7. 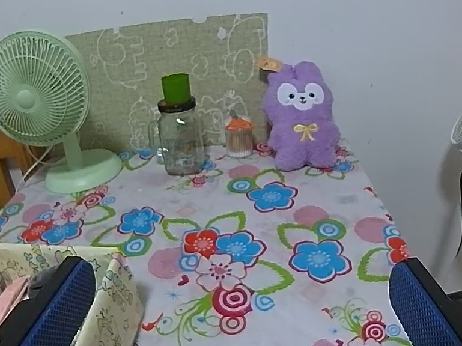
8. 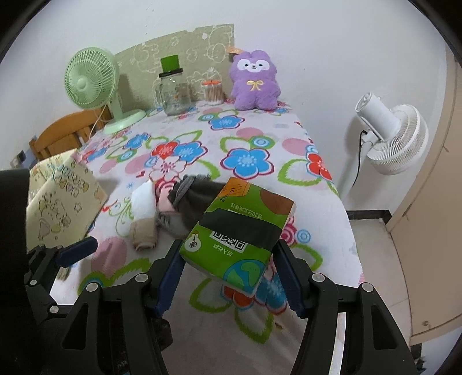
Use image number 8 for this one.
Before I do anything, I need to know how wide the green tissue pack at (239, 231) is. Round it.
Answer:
5cm
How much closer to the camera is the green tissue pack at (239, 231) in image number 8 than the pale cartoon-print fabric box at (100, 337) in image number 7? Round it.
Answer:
17cm
